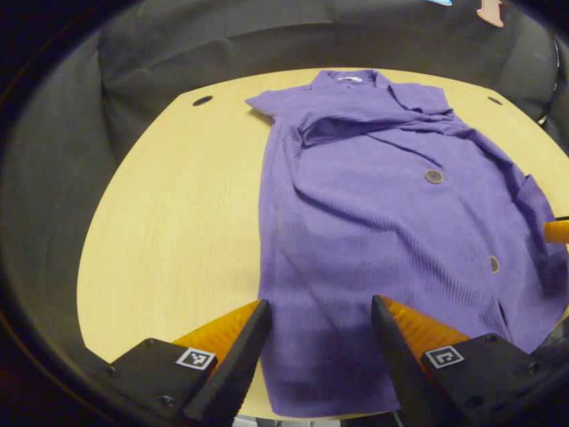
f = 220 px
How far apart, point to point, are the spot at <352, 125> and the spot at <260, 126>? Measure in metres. 0.156
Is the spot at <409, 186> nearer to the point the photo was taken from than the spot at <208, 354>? No.
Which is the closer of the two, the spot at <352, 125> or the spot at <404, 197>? spot at <404, 197>
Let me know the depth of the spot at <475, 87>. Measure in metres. 0.399
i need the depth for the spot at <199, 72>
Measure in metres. 0.527
